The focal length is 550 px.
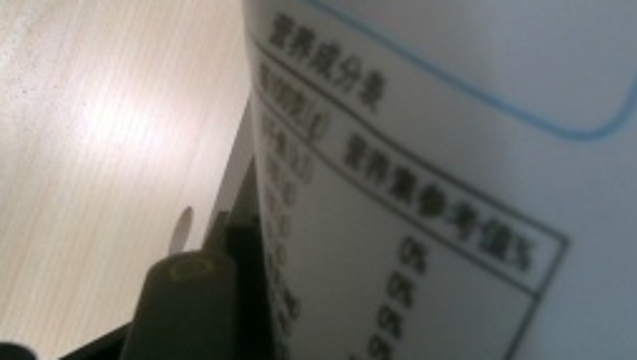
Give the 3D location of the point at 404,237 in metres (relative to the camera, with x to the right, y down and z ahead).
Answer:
(0.009, 0.006, 0.059)

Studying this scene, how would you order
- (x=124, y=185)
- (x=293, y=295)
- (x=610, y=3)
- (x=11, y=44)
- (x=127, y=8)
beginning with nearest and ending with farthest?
1. (x=610, y=3)
2. (x=293, y=295)
3. (x=11, y=44)
4. (x=127, y=8)
5. (x=124, y=185)

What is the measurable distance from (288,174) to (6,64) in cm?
15.1

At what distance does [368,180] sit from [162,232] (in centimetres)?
35.0

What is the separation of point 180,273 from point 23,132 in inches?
5.70

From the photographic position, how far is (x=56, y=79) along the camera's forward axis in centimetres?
20.7

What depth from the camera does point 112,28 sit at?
23.6 cm

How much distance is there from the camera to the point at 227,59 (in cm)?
41.6

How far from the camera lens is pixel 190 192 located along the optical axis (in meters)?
0.423

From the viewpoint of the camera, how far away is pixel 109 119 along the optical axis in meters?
0.260

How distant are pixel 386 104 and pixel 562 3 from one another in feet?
0.064

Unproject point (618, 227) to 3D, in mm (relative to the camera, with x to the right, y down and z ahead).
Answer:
(29, 5, 52)

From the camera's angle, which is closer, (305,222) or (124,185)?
(305,222)

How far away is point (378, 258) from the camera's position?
0.061 metres

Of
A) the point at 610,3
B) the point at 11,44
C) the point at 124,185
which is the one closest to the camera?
the point at 610,3

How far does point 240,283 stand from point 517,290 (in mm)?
45

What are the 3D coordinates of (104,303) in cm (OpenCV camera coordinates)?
(-12.2, 7.0, 32.3)

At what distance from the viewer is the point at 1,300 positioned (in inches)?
8.56

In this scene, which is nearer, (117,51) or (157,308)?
(157,308)

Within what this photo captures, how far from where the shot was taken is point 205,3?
0.335 meters

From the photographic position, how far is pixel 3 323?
22.5 centimetres

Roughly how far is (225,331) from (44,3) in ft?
0.526

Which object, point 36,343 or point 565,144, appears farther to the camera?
point 36,343
